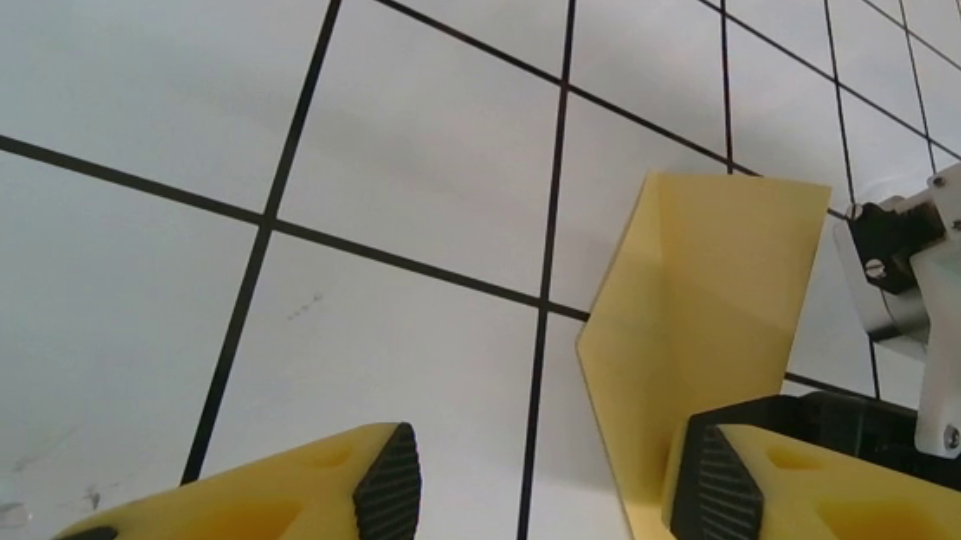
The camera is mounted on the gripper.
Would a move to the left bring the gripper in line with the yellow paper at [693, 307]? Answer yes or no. no
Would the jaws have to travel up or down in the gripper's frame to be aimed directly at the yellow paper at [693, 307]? down
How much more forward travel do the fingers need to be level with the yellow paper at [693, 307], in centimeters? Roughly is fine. ~16 cm
